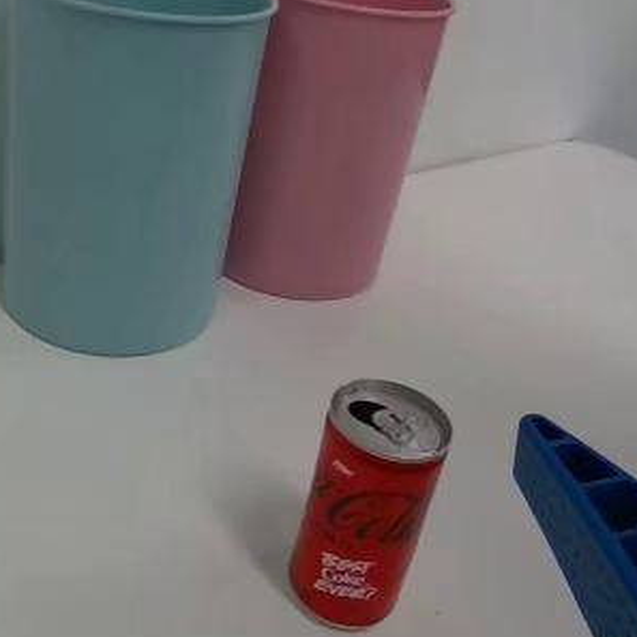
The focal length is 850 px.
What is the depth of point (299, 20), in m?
0.541
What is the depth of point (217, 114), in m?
0.485
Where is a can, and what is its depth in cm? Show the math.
Pixel: (369, 535)
Edge pixels: (332, 627), (401, 384)
Apparent span = √((401 − 332)² + (627 − 384)²) = 253 px
True span ≈ 11.4 cm
Distance = focal length × true span / apparent span = 850 × 11.4 / 253 = 38.3 cm
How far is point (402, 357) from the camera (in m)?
0.579
